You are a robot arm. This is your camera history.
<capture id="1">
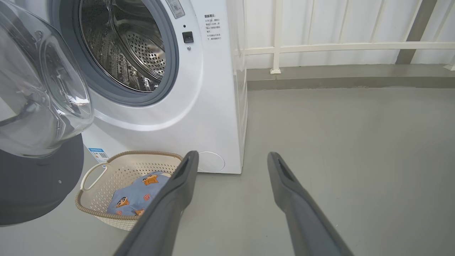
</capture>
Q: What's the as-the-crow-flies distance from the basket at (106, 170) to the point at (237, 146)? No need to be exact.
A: They're about 42 cm apart.
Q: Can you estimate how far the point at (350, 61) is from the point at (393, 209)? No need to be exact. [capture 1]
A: About 101 cm, straight-line.
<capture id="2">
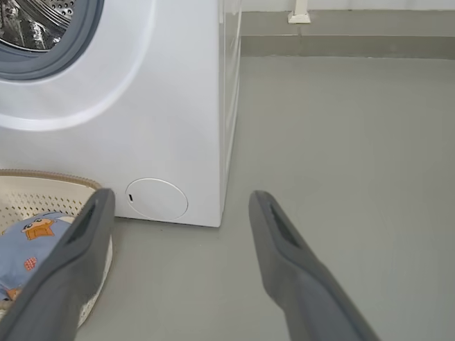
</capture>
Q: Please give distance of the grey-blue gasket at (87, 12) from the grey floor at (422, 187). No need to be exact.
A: They're about 63 cm apart.
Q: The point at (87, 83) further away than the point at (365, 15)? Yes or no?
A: no
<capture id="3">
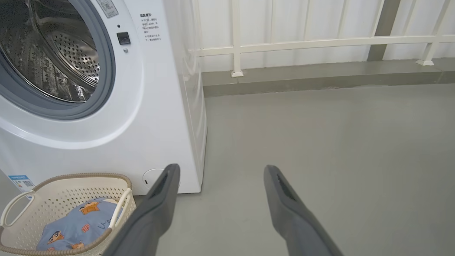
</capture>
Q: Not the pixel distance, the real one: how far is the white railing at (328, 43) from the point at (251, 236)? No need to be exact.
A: Around 106 cm, point to point.
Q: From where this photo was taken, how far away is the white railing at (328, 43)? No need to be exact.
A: Maybe 116 cm.
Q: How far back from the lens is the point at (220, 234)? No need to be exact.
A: The camera is 53 cm from the point at (220, 234).
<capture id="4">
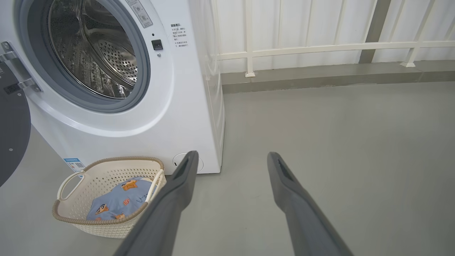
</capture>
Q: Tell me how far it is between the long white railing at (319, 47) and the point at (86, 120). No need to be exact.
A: approx 124 cm
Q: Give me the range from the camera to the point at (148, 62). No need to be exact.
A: About 42 cm.
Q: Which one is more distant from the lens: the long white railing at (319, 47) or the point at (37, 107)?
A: That would be the long white railing at (319, 47).
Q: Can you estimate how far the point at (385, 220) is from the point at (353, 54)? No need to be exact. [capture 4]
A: They're about 114 cm apart.
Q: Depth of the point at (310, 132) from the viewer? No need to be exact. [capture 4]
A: It's 78 cm away.
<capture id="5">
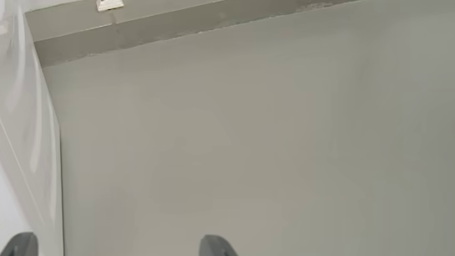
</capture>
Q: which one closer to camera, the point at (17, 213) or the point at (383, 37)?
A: Should be the point at (17, 213).
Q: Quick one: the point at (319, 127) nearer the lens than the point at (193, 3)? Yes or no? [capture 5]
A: yes
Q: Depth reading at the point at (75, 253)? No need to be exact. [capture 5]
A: Depth: 55 cm.
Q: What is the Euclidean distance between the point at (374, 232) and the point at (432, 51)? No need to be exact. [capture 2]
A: My estimate is 70 cm.
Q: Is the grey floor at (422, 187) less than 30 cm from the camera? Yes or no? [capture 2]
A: no
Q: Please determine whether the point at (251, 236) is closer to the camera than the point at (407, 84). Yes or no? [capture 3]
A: yes
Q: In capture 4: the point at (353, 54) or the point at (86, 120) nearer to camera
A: It looks like the point at (86, 120) is nearer.
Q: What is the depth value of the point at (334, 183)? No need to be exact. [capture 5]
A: 67 cm.
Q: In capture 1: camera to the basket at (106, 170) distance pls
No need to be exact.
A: About 55 cm from the camera.
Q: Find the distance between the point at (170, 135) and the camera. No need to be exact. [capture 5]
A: Estimated at 76 cm.
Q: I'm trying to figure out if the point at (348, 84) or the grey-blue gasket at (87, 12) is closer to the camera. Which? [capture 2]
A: I'd say the grey-blue gasket at (87, 12).
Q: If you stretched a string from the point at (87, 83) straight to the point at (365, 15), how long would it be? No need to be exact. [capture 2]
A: I get 101 cm.
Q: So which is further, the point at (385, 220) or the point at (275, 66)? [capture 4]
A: The point at (275, 66) is farther.
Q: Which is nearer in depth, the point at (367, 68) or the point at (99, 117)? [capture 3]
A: It's the point at (99, 117).
